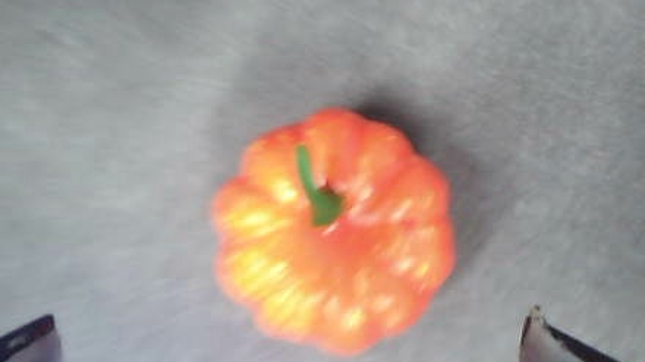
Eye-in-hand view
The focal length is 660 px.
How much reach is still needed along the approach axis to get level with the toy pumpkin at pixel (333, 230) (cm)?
8.4 cm
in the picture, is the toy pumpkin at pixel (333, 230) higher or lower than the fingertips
higher
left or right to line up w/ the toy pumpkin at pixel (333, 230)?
right
